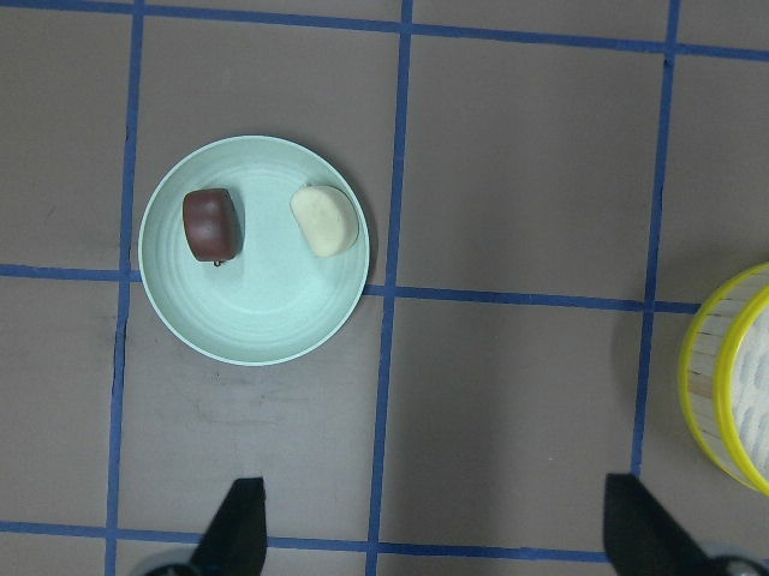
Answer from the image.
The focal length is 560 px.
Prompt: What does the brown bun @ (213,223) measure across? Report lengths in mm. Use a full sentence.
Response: To grasp the brown bun @ (213,223), the gripper must open about 46 millimetres.

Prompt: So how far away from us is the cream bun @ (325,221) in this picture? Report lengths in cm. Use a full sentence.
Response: In this image, the depth of the cream bun @ (325,221) is roughly 46.7 centimetres.

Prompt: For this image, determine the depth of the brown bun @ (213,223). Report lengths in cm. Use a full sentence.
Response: The range from the camera to the brown bun @ (213,223) is 46.6 centimetres.

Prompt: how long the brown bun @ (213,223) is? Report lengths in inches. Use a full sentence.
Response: The real-world length of the brown bun @ (213,223) comes to approximately 2.7 inches.

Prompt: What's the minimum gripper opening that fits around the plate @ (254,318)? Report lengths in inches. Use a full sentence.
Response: The estimated width of the plate @ (254,318) is 7.9 inches.

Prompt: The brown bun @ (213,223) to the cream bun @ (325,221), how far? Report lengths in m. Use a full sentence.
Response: Going straight from the brown bun @ (213,223) to the cream bun @ (325,221) covers 0.093 metres.

